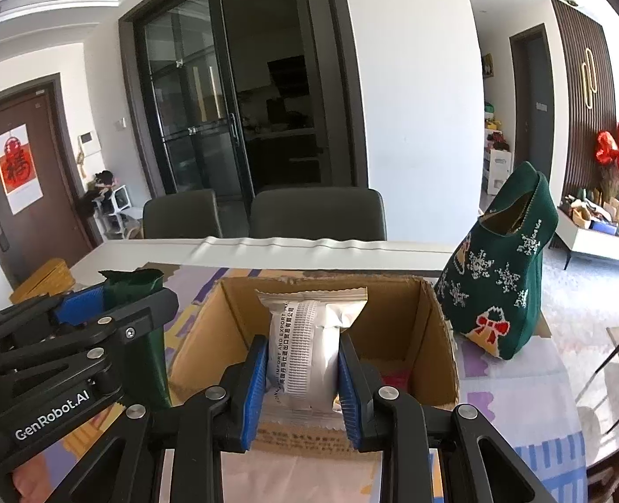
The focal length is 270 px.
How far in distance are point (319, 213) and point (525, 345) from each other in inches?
21.93

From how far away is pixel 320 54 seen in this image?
3.893 ft

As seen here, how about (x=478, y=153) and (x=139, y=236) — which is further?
(x=139, y=236)

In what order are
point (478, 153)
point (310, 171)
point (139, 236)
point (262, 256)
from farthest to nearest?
point (310, 171)
point (139, 236)
point (478, 153)
point (262, 256)

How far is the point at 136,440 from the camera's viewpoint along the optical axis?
4.7cm

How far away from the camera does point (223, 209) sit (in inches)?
71.68

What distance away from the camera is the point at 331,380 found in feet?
0.309

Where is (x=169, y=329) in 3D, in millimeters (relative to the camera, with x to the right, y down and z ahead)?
(-262, 143, 444)

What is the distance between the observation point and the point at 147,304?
0.110 meters

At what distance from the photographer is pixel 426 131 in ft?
3.603

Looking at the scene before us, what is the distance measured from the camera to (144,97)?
1.441 meters

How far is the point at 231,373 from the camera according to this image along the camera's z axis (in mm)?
88

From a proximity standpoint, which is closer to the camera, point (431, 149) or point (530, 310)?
point (530, 310)

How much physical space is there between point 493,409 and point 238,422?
0.344m

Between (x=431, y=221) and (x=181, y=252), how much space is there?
1.192 metres

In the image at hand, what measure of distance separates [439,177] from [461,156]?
0.166 metres

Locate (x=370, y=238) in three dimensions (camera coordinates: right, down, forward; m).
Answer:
(0.152, -0.032, 0.667)

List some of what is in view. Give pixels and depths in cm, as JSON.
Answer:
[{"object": "green packet", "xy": [135, 281], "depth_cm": 13.6}, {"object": "silver-white snack packet", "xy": [306, 344], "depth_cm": 9.7}]
